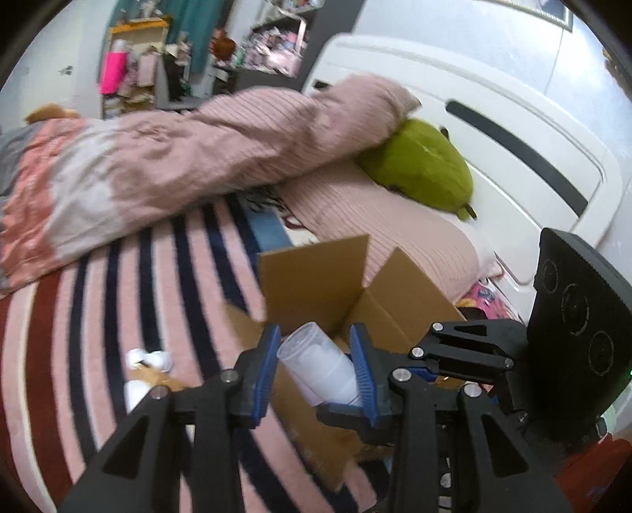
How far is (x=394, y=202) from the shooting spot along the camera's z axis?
0.556m

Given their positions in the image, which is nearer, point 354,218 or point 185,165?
point 185,165

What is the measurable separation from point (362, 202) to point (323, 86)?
36.47 inches

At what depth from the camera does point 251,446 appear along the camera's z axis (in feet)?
0.706

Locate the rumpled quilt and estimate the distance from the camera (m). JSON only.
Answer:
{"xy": [166, 166], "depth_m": 0.343}

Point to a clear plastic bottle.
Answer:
(318, 365)

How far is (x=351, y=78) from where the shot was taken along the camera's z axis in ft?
1.457

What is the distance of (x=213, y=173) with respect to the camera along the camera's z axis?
1.238ft

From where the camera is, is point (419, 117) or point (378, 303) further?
point (419, 117)

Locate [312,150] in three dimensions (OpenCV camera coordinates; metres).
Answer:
(-0.006, -0.248, 0.472)

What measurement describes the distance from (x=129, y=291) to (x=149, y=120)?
1.430ft

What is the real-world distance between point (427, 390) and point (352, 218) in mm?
435

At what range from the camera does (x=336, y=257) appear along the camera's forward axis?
247mm

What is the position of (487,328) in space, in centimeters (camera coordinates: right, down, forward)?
(11.2, 4.0, 12.5)

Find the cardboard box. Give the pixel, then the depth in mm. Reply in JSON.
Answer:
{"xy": [399, 306], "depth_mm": 259}

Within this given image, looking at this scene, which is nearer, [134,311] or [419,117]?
[134,311]

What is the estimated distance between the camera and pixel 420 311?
0.239 metres

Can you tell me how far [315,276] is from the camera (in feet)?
0.793

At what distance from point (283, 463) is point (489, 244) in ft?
2.275

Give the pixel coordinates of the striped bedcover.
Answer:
(99, 355)

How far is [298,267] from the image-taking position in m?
0.223
